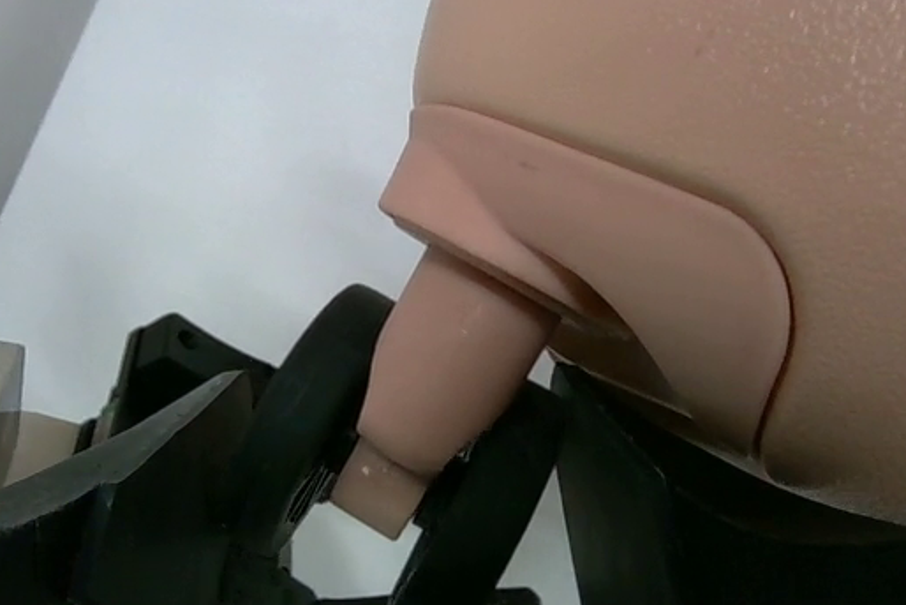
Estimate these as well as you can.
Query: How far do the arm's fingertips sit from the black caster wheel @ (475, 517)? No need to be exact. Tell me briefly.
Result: Approximately 0.05 m.
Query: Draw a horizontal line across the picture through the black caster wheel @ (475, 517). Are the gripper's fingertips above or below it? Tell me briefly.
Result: The gripper's fingertips appear above the black caster wheel @ (475, 517) in the picture.
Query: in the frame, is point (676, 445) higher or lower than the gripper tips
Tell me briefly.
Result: In the frame, point (676, 445) appears lower than the gripper tips.
